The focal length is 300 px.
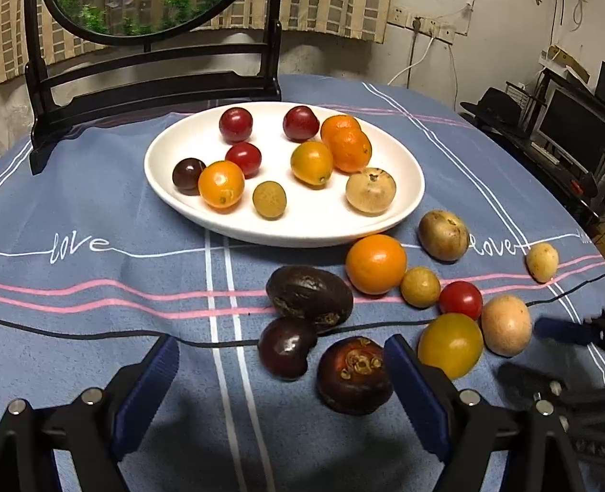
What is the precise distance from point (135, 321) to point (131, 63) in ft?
1.132

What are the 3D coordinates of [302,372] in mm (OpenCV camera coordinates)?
(1, 63, 137)

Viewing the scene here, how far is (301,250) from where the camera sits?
208mm

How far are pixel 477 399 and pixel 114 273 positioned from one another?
200 mm

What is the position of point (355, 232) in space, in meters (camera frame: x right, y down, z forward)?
(0.032, -0.008, 0.177)

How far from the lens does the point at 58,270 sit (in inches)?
6.29

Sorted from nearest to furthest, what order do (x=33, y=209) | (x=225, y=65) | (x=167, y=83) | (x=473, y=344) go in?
1. (x=473, y=344)
2. (x=33, y=209)
3. (x=167, y=83)
4. (x=225, y=65)

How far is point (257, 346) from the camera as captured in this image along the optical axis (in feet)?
0.505

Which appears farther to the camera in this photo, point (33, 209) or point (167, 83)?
point (167, 83)

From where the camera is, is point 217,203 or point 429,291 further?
point 217,203

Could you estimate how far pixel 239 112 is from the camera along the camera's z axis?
288 mm

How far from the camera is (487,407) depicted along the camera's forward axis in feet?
0.210

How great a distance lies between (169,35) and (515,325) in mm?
468

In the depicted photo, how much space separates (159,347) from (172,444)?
6.0 cm

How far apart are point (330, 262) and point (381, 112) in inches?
13.23

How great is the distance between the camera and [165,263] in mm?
184

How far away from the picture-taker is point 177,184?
0.214 metres

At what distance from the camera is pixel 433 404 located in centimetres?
7.1

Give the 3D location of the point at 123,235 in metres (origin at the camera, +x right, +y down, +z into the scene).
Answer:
(-0.138, -0.009, 0.197)

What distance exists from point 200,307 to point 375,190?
154 mm

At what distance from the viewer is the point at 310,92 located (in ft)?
1.517

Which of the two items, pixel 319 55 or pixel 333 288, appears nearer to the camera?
pixel 333 288

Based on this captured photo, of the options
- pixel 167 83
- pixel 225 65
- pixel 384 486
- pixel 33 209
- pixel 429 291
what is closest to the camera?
pixel 384 486
